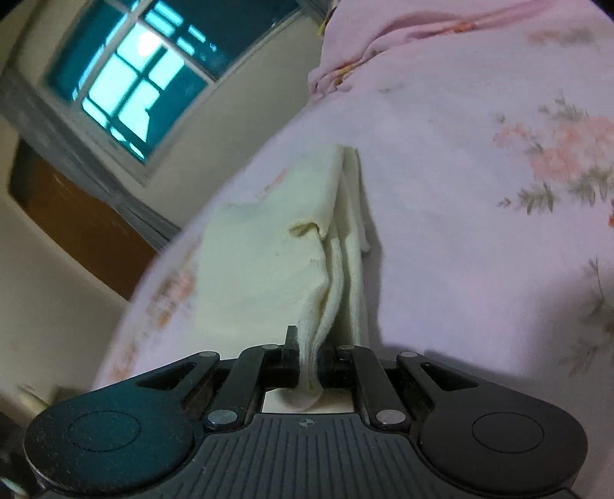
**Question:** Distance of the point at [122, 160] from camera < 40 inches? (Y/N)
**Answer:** N

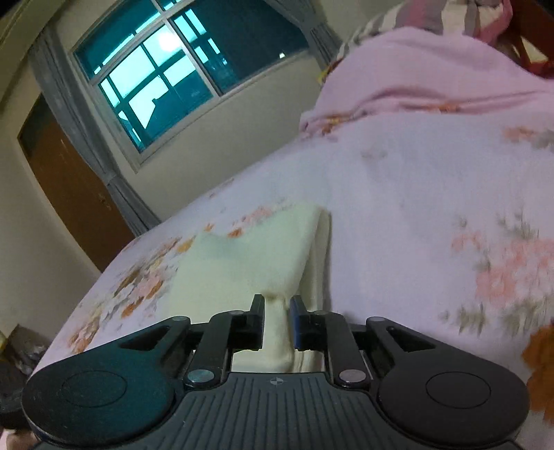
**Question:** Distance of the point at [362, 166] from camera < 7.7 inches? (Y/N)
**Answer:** N

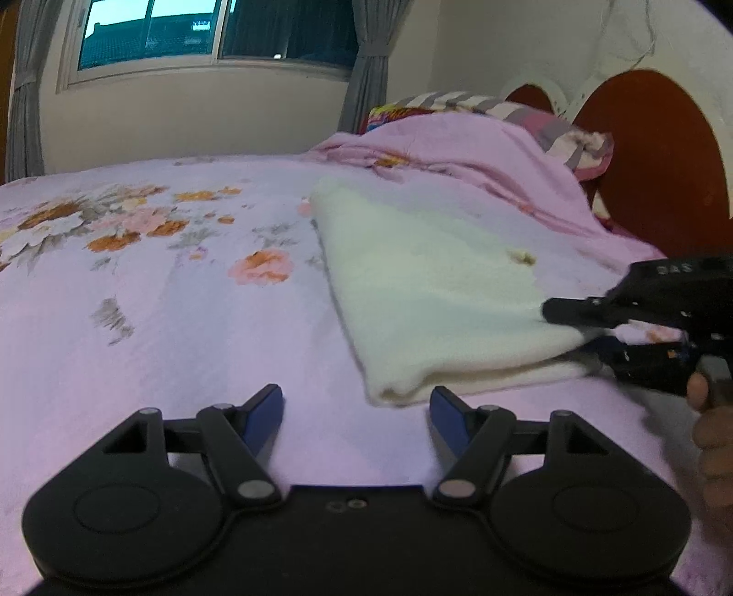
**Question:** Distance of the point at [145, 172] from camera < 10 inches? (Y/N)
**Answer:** N

